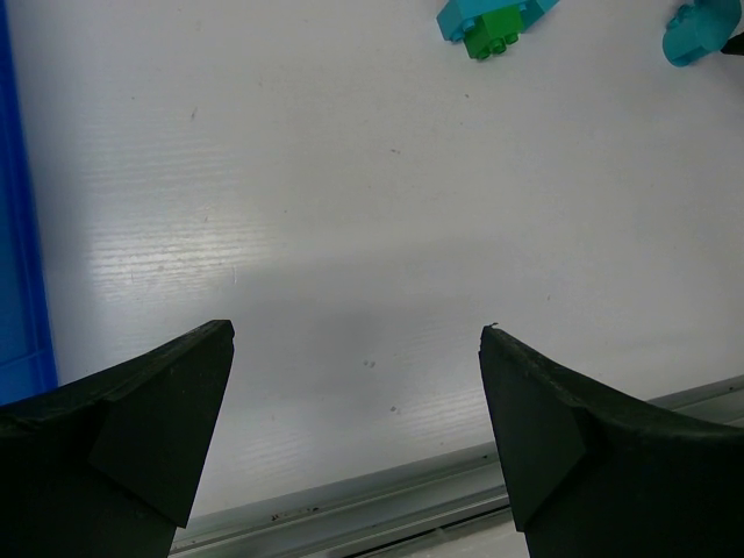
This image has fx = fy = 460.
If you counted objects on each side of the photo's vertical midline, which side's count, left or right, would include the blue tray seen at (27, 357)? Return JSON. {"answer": "left"}
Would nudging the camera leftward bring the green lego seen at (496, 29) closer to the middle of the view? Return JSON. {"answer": "no"}
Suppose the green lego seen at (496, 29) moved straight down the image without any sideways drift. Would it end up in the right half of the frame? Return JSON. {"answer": "yes"}
